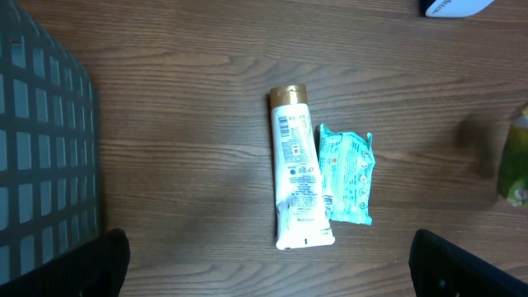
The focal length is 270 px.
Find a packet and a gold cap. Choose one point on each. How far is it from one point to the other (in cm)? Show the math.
Packet: pixel (347, 162), depth ≈ 35.6 cm
Gold cap: pixel (286, 95), depth ≈ 33.3 cm
Gap across the image ≈ 11.8 cm
Depth gap = 35.6 - 33.3 = 2.3 cm
Total distance = √(gap across the image² + depth gap²) = √(11.8² + 2.3²) = 12.0 cm
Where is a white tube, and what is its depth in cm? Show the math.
Location: (303, 225)
Opposite edges: (289, 86), (306, 246)
Size in pixels = √((306 - 289)² + (246 - 86)²) = 161 px
Physical size ≈ 20.6 cm
Depth = focal length · physical size / size in pixels = 270 · 20.6 / 161 = 34.5 cm
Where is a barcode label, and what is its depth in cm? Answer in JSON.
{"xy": [283, 120], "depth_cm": 33.2}
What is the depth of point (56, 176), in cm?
22.0
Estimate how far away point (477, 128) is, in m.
0.41
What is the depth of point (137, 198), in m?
0.35
